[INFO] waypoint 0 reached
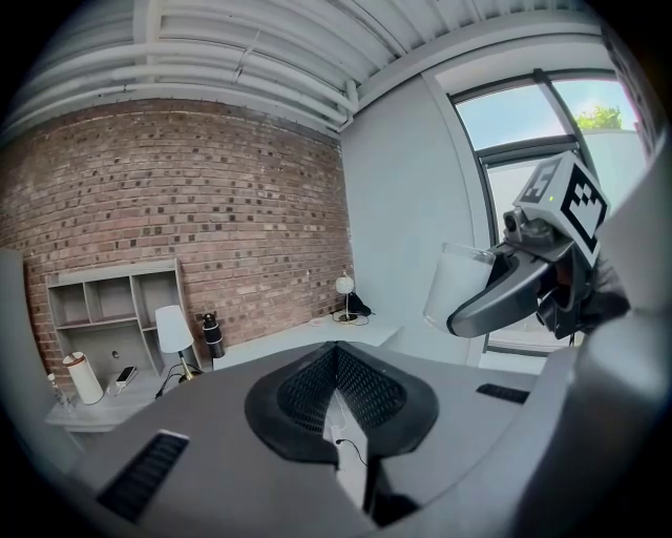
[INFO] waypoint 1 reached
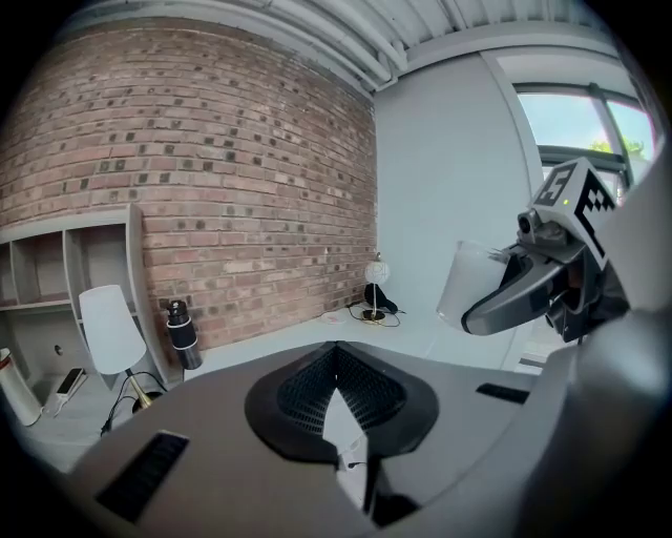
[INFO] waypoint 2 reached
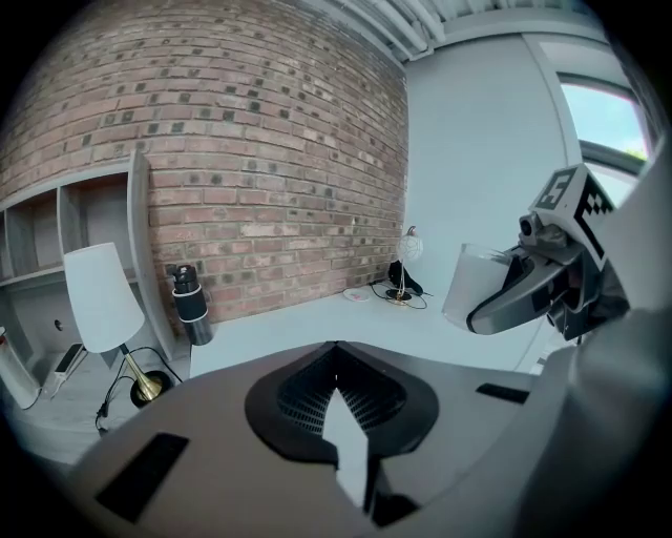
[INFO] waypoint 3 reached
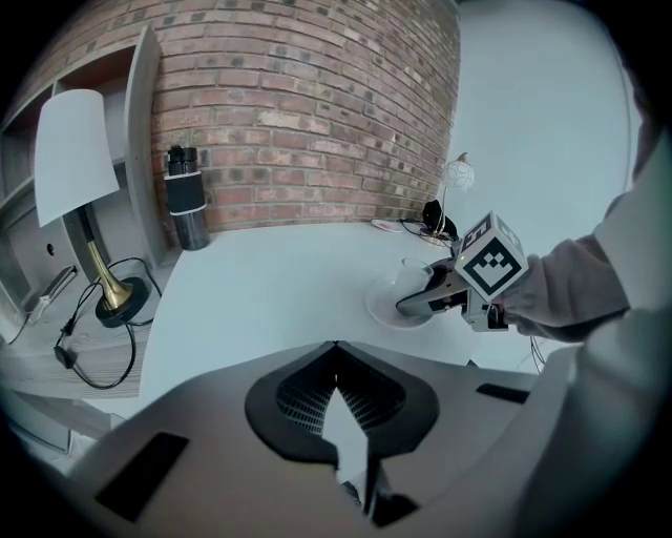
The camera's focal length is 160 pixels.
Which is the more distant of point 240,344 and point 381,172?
point 381,172
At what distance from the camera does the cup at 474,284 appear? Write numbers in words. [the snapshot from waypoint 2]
eleven centimetres
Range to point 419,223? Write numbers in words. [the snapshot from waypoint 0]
one hundred three centimetres
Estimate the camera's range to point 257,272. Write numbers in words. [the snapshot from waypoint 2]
fifty-seven centimetres
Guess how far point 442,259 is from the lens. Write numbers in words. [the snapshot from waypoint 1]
eighty-nine centimetres
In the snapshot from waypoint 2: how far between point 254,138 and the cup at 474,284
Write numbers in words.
sixty-eight centimetres
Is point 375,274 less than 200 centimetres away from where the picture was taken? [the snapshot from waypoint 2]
yes
